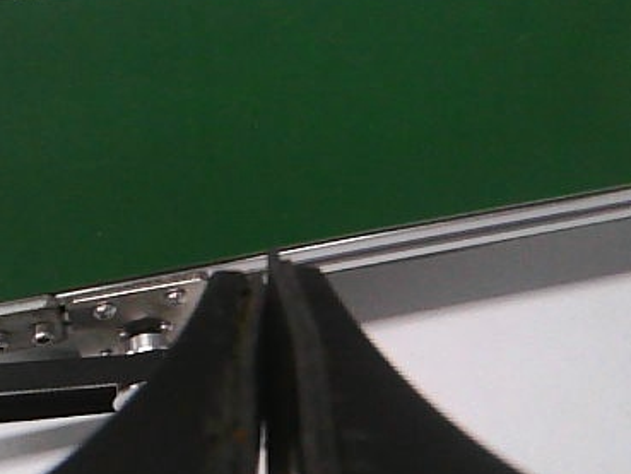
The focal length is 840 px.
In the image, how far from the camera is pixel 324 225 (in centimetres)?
30.3

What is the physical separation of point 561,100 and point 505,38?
0.037m

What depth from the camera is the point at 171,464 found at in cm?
7.2

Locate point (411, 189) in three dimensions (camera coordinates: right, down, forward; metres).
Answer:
(0.035, -0.018, 0.313)

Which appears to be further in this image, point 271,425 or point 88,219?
point 88,219

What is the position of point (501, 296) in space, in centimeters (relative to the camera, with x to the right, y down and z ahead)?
(7.9, 2.5, 37.2)

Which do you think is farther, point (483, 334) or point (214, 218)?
point (483, 334)

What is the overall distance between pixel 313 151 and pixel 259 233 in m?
0.042

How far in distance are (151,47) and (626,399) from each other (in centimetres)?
23.8

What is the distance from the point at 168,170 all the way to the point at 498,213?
122mm

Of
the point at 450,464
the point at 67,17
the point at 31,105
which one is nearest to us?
the point at 450,464

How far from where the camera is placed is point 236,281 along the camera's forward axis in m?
0.115

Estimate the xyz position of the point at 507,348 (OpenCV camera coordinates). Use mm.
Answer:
(78, 45, 360)

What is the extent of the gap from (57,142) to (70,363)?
0.085 m

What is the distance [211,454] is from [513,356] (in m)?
0.299

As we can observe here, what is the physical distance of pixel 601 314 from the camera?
370mm

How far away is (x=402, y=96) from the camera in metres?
0.335

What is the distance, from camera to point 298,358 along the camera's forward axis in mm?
95

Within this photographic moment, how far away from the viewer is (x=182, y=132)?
12.63 inches

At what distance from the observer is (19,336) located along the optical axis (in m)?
0.286

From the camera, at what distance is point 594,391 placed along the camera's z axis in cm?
35.3

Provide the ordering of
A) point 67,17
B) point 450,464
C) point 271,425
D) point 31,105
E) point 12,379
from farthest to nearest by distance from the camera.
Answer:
point 67,17 > point 31,105 > point 12,379 > point 271,425 > point 450,464

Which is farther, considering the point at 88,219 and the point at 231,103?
the point at 231,103
